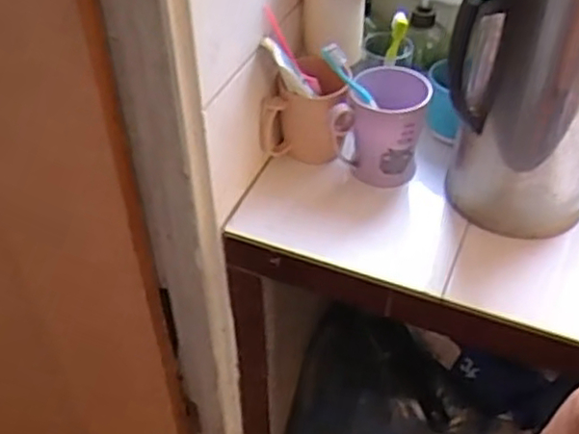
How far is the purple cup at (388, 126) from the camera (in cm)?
82.1
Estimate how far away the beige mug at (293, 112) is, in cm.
83.6
